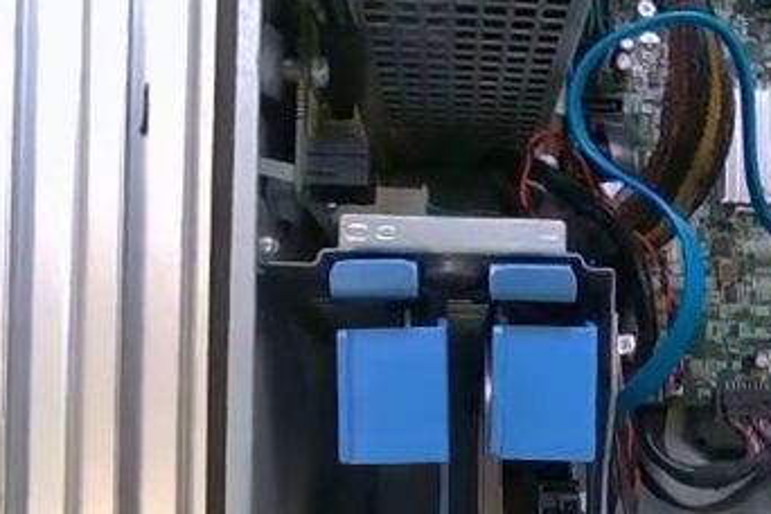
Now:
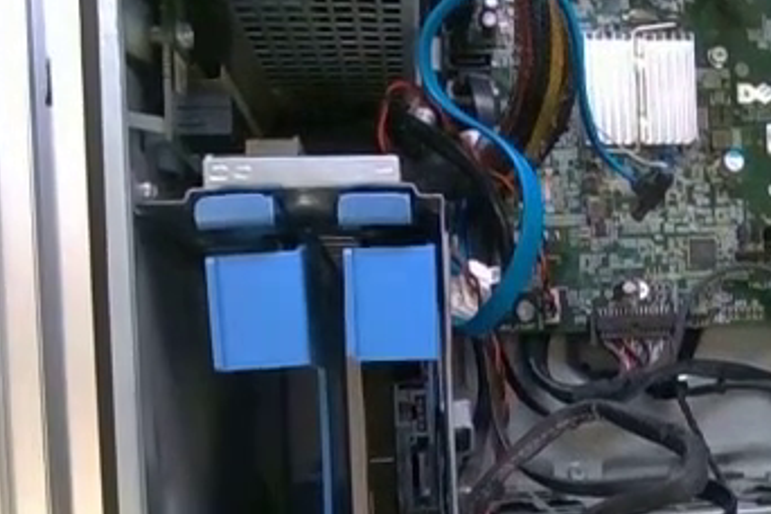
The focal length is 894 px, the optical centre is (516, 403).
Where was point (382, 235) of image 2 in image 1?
[535, 311]
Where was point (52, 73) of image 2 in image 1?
[151, 99]
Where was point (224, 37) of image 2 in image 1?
[358, 74]
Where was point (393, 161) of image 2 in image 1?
[559, 227]
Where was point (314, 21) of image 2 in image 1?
[456, 59]
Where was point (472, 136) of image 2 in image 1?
[613, 192]
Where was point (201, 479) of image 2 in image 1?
out of view
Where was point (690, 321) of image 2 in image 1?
out of view
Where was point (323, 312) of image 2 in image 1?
[461, 395]
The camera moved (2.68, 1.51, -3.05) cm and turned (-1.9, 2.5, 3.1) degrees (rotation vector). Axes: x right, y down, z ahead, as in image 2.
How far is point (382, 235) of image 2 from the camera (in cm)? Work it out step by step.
In image 1: (535, 311)
Lens distortion: small
Corrected for the turn = (535, 311) rotated by (1.9, -2.5, -3.1) degrees = (490, 281)
Shift in x = 490 − 382 = 108 px
Pixels from centre = 490 − 516 = -26 px
Depth = (focal length × move right − pixels from centre × move ahead) / shift = (894 × 2.68 − (-26) × (-3.05)) / 108 = (2395.92 − 79.3) / 108 = 2316.62 / 108 = 21.5 cm
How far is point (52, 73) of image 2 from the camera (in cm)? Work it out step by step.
In image 1: (151, 99)
Lens distortion: small
Corrected for the turn = (151, 99) rotated by (1.9, -2.5, -3.1) degrees = (83, 81)
Shift in x = 83 − 52 = 31 px
Pixels from centre = 83 − 516 = -433 px
Depth = (focal length × move right − pixels from centre × move ahead) / shift = (894 × 2.68 − (-433) × (-3.05)) / 31 = (2395.92 − 1320.65) / 31 = 1075.27 / 31 = 34.7 cm
